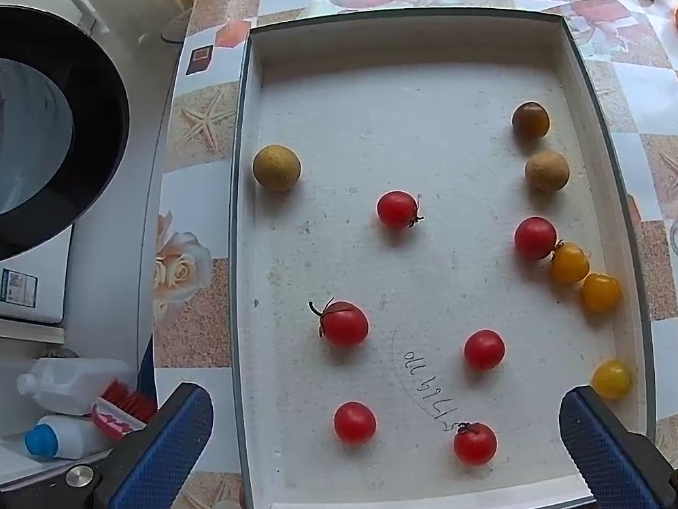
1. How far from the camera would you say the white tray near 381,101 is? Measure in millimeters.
Approximately 249 millimeters.
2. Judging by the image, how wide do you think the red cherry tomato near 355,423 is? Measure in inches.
Approximately 0.8 inches.
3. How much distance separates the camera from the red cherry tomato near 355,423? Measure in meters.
Approximately 0.193 meters.
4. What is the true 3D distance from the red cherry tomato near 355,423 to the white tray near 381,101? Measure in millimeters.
Approximately 188 millimeters.
